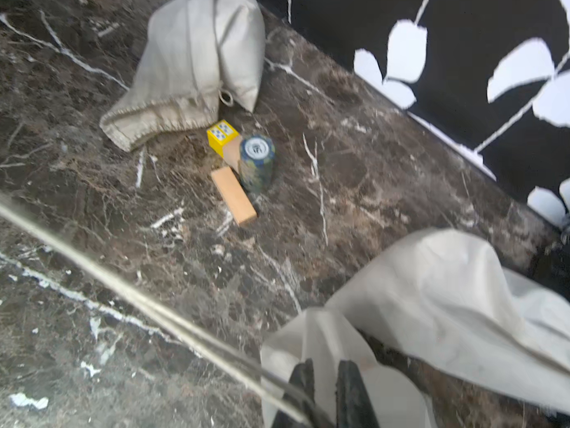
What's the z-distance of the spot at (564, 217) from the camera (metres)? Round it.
0.42 m
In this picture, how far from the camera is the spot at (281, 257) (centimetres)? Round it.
34 cm
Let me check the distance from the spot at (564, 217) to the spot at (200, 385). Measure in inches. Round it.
24 in
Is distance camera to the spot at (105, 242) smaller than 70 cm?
yes
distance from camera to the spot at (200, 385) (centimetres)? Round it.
28 cm
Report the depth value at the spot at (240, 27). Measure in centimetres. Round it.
36 cm
